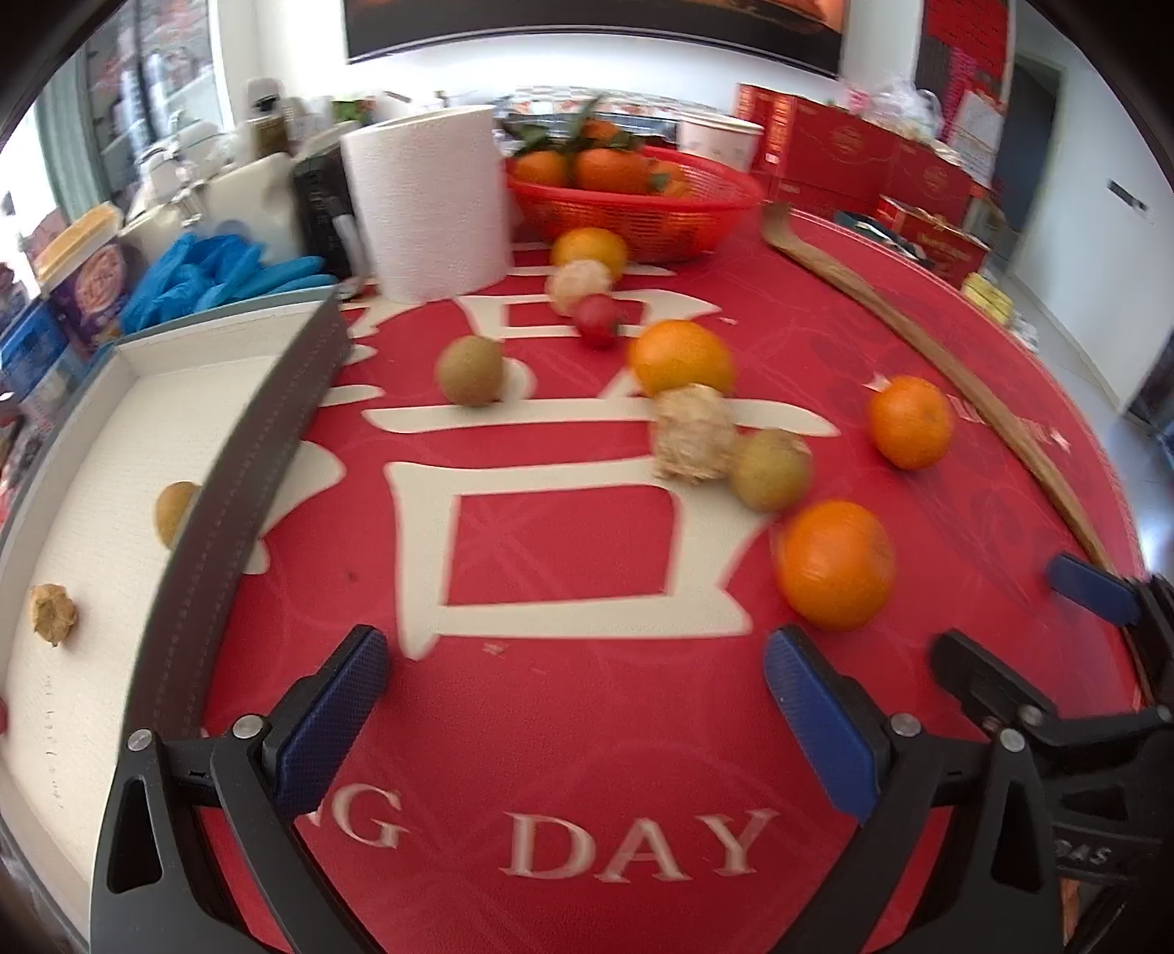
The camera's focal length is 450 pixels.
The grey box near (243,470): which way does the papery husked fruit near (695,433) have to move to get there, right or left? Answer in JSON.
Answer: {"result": "left"}
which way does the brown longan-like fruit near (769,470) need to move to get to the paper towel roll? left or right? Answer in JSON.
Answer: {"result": "left"}
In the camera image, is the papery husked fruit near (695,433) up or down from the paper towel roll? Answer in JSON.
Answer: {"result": "down"}
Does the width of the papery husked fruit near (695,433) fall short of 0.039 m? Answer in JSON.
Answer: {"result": true}
